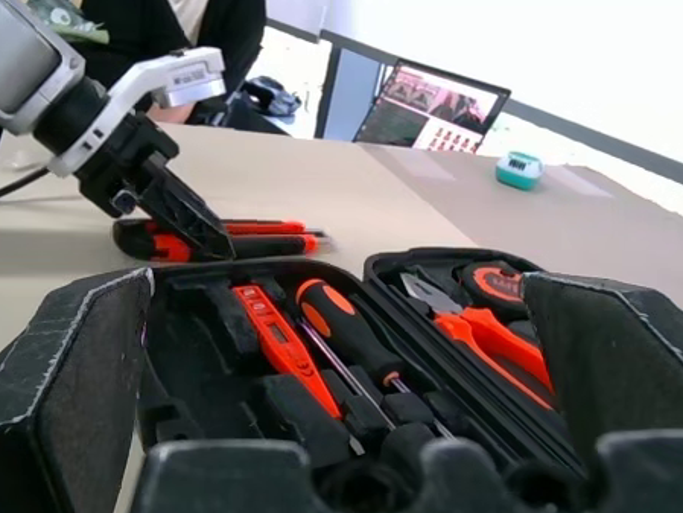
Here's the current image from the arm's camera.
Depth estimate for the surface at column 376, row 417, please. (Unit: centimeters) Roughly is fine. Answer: 26 cm
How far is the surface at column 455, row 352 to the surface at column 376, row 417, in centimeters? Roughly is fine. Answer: 7 cm
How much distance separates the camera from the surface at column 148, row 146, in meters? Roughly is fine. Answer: 0.35 m
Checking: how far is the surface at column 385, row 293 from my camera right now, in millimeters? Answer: 353 mm
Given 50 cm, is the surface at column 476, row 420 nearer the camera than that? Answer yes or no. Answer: Yes
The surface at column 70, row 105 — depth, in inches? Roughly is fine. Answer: 13 in
